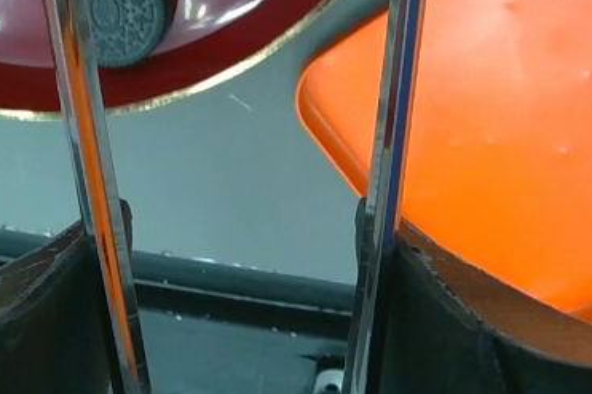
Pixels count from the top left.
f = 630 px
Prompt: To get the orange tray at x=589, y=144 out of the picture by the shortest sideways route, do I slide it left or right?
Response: right

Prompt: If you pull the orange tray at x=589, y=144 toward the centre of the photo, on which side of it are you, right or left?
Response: left

